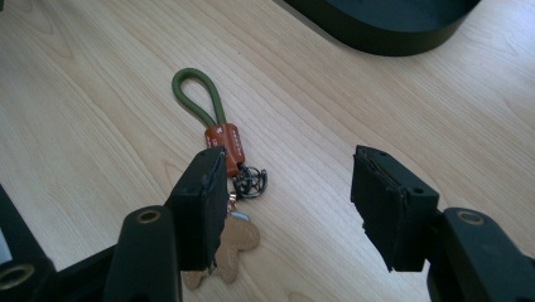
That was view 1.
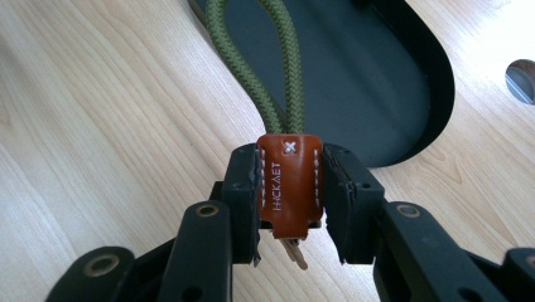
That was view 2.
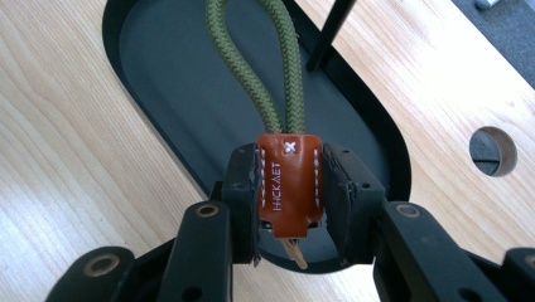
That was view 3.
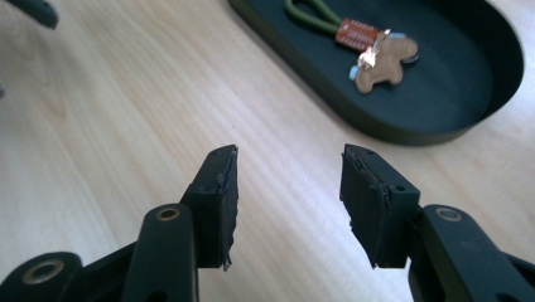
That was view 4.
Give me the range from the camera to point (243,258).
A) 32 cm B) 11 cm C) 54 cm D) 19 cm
D)
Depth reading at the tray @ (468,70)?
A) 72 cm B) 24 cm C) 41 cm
B)
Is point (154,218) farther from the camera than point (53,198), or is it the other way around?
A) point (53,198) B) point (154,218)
A)
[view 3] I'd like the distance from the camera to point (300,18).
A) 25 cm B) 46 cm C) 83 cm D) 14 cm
A)
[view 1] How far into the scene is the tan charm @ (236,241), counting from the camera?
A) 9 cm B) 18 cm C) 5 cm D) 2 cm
B)
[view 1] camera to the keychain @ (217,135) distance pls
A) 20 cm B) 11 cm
A)
